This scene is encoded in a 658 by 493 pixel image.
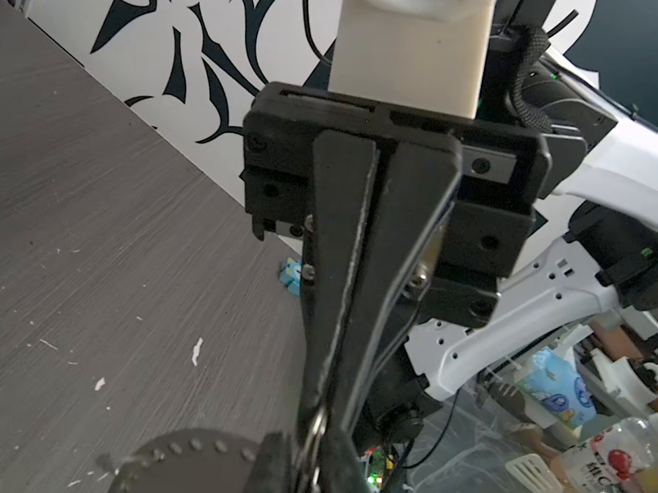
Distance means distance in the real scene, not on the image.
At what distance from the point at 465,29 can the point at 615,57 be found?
2.060ft

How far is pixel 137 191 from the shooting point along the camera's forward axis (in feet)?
1.972

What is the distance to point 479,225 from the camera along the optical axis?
0.516 feet

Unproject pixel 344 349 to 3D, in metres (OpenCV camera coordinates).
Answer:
(0.003, 0.022, 0.108)

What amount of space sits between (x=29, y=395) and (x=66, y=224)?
0.624 feet

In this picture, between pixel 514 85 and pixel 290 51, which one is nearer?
pixel 514 85

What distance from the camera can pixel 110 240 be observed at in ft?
1.709

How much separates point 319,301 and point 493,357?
0.408 meters

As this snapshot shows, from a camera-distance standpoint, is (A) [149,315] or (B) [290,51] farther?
(B) [290,51]

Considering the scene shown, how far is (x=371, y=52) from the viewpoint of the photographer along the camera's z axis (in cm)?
13.8

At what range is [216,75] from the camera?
722 mm

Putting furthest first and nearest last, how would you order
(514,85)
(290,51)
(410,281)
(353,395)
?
(290,51)
(514,85)
(410,281)
(353,395)

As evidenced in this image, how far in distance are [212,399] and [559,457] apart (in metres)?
0.631

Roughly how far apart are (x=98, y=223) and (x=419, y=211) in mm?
498

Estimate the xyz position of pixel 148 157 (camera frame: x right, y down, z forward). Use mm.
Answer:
(-274, -127, 660)

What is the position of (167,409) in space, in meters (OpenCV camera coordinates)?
(-0.159, 0.146, 0.447)

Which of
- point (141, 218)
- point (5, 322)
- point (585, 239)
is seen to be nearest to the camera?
point (5, 322)

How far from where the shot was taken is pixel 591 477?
778 mm

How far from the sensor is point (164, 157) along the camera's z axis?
684 millimetres

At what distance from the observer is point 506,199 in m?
0.156

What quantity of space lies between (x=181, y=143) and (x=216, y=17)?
0.218 m

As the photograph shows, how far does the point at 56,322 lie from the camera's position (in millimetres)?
422

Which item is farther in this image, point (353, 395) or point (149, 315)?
point (149, 315)
